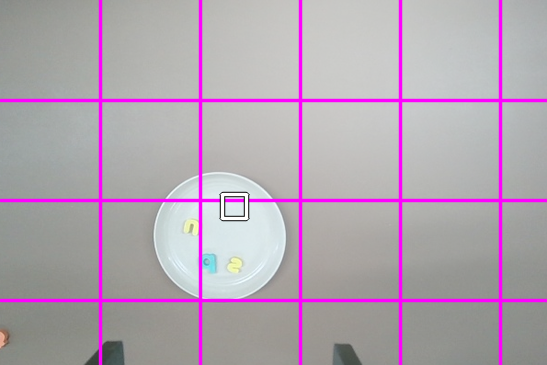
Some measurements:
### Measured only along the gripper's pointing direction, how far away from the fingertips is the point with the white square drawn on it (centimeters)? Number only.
38.8

